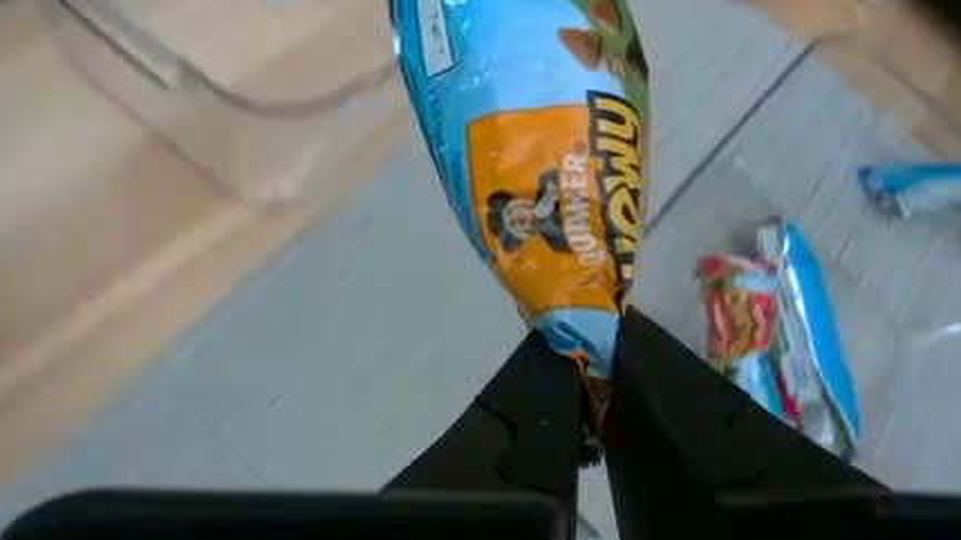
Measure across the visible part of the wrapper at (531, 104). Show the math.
True span ≈ 3.3 cm
Endpoints: (426, 140), (645, 67)
Apparent span = √((645 - 426)² + (140 - 67)²) = 231 px
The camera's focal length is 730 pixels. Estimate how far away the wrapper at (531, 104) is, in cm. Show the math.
Depth = focal length · true span / apparent span = 730 · 3.3 / 231 = 10.4 cm
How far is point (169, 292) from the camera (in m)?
0.305
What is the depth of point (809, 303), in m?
0.357
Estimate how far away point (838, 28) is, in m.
0.501
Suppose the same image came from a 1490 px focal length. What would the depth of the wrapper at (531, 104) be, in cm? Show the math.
Depth = focal length · true span / apparent span = 1490 · 3.3 / 231 = 21.3 cm
